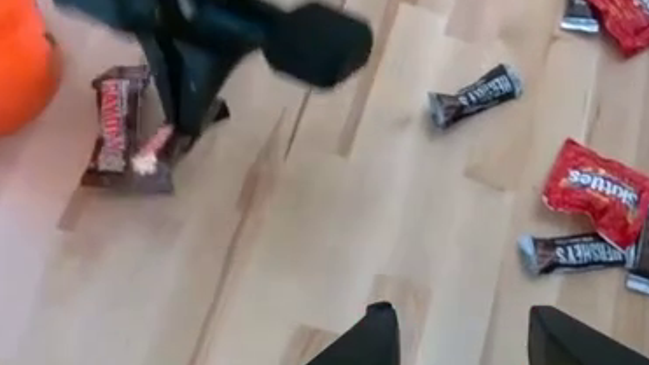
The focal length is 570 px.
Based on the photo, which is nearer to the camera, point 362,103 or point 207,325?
point 207,325

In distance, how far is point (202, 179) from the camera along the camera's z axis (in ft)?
1.412

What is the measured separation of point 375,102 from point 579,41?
0.631 ft

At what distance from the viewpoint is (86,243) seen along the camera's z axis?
0.413m

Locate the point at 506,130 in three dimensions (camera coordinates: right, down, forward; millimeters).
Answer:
(146, -43, 443)

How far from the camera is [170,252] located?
1.344 ft

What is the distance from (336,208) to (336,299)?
0.067 m

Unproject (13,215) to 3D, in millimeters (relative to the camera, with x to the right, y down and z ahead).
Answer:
(-210, 24, 422)

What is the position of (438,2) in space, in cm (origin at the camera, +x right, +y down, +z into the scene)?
(9.9, -15.5, 49.2)

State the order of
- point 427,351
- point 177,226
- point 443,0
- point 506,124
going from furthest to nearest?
point 443,0 → point 506,124 → point 177,226 → point 427,351

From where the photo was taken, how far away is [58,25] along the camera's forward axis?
1.585 feet

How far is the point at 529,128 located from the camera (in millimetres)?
444

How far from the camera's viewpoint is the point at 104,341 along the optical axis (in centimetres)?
38.7

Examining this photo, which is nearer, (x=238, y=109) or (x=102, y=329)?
(x=102, y=329)

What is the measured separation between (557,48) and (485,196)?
158 mm

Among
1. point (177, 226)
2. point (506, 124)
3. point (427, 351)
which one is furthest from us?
point (506, 124)

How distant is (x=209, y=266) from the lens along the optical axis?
1.328ft

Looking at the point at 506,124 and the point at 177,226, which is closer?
the point at 177,226

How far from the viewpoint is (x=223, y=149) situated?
17.32 inches

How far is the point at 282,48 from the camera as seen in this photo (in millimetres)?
284

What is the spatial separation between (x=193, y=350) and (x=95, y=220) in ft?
0.379

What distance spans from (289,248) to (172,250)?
0.080 m

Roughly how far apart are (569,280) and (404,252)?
0.124m
